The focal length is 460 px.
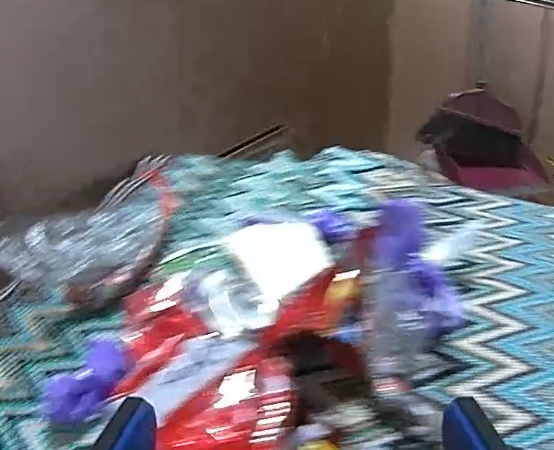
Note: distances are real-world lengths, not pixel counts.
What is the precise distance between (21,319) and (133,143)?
0.896ft

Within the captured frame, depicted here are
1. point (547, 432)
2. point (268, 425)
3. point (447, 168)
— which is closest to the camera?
point (268, 425)

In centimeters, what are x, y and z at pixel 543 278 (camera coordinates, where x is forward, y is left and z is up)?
(34.4, -22.9, -4.1)

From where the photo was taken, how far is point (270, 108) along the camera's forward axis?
0.787 meters

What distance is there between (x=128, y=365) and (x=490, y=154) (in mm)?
988

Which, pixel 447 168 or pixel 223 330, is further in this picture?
pixel 447 168

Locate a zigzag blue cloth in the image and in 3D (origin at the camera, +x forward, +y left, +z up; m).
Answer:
[530, 299], at (0.323, -0.204, -0.056)

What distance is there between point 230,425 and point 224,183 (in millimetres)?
391

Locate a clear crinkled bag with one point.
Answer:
[77, 247]

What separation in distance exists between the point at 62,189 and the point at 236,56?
0.347m

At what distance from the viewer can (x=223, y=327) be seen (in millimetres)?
263

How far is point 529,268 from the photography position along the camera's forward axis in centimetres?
35.7

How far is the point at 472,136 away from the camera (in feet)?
3.219

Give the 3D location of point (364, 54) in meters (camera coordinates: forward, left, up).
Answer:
(1.067, -0.210, 0.428)

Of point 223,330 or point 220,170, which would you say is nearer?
point 223,330

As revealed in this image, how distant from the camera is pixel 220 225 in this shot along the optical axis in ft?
1.518

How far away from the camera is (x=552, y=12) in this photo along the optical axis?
3.157 ft

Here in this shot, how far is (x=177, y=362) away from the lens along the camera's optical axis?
9.63 inches

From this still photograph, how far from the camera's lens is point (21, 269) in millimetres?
322
